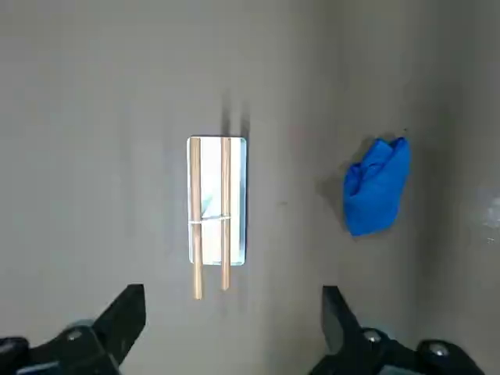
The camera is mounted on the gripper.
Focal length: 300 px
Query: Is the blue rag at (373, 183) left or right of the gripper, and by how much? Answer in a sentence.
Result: That's 21.3 cm right.
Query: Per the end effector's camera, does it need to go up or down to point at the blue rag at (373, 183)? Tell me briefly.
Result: Needs to go up.
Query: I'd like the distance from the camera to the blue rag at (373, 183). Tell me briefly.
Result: 52.1 cm or so.
